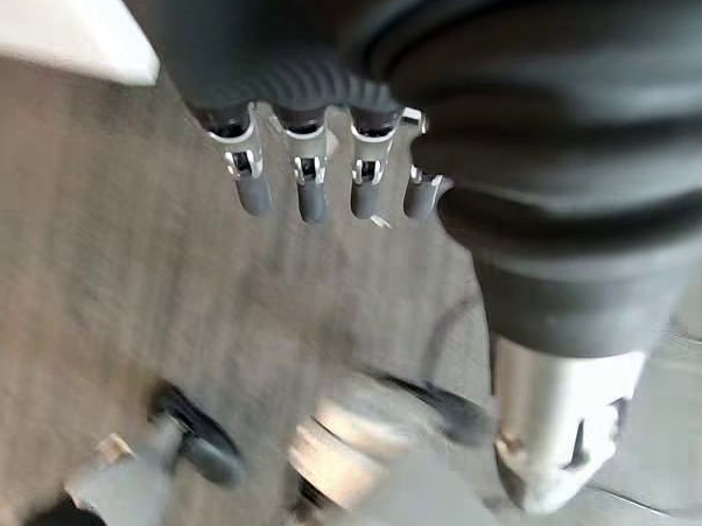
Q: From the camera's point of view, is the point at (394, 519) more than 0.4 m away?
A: nope
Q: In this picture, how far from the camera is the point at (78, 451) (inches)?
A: About 26 in.
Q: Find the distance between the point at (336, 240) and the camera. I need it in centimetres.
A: Maybe 71 cm.
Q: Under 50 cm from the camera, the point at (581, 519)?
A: nope
